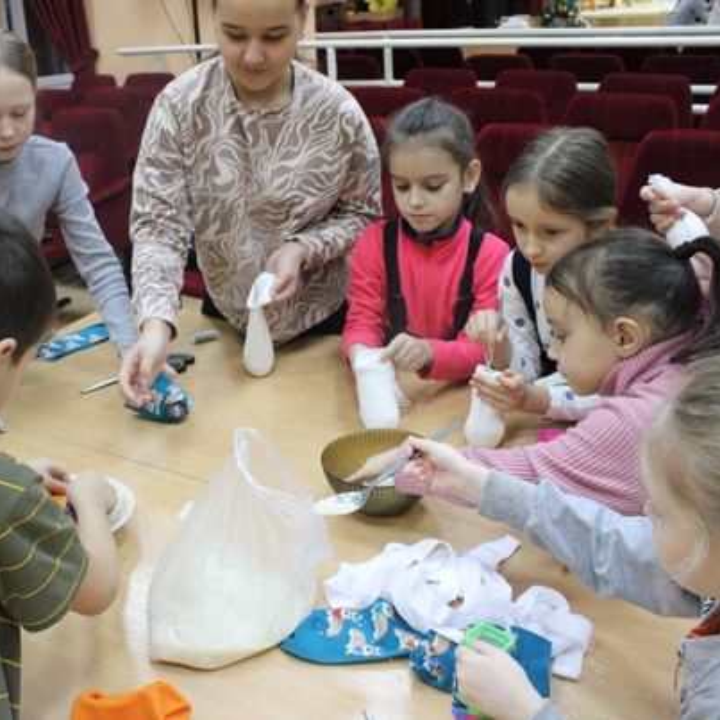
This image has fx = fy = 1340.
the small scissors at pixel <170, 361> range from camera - 212.0 centimeters
